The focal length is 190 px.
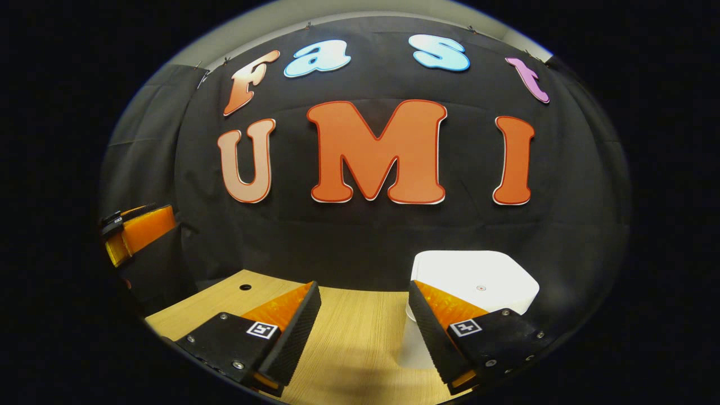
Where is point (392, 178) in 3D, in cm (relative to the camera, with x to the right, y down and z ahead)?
(7.3, -7.8, 41.8)

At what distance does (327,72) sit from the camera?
1.178ft

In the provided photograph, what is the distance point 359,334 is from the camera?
13.24 inches

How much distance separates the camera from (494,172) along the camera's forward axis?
373 mm

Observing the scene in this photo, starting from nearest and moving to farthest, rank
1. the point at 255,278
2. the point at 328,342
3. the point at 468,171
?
1. the point at 328,342
2. the point at 468,171
3. the point at 255,278

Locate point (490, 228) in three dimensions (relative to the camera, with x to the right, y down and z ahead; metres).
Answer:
(0.368, 0.068, 0.419)

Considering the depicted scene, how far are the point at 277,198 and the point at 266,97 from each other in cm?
36.6

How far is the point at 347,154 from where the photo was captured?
410 millimetres

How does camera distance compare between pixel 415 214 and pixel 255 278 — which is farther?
pixel 255 278

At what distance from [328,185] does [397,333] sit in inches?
17.89

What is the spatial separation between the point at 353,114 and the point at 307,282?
615 millimetres

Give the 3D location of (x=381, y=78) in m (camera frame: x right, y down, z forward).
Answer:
(0.051, -0.373, 0.347)

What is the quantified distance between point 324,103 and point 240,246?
2.103 feet

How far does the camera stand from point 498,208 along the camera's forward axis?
39.8 centimetres

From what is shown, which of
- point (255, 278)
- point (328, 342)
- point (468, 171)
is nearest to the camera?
point (328, 342)

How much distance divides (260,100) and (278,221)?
0.445 metres

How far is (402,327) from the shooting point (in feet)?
1.141

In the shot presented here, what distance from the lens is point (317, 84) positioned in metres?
0.372

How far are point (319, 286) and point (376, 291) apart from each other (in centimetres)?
20.1

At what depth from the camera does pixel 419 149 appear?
1.263 ft

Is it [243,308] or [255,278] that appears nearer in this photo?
[243,308]

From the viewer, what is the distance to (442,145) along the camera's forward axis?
1.240 feet
